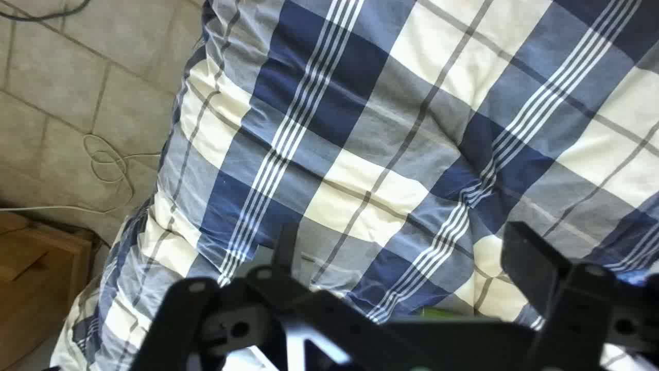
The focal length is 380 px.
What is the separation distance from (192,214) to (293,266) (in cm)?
63.3

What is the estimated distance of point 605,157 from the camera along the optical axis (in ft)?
1.796

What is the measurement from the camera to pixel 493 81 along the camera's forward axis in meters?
0.522

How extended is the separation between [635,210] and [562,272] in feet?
1.953

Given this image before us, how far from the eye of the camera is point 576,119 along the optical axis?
532 millimetres

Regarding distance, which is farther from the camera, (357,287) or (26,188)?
(26,188)

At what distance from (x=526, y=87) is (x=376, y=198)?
27.0 cm

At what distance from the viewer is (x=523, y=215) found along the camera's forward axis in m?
0.608

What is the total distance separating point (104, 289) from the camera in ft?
3.068

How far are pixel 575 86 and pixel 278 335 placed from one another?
21.99 inches

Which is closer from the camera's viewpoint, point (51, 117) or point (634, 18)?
point (634, 18)

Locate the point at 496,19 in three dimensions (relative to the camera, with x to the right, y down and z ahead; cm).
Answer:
(21.2, -21.8, 48.7)

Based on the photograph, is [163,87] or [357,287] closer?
[357,287]

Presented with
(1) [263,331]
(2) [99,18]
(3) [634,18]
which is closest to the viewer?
(1) [263,331]

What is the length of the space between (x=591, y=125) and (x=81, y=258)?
187.3 centimetres

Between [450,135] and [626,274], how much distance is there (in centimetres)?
39.3

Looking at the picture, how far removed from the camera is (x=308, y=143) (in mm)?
591

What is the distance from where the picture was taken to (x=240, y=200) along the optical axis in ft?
2.167

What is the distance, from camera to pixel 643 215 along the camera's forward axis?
0.578 m

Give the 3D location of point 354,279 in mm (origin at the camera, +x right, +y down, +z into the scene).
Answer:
(41, 170, 707)

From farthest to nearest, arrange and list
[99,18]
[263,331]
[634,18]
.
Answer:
1. [99,18]
2. [634,18]
3. [263,331]

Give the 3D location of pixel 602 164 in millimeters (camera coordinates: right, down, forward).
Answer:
(395, -35, 552)

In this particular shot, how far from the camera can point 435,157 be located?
57.5 centimetres
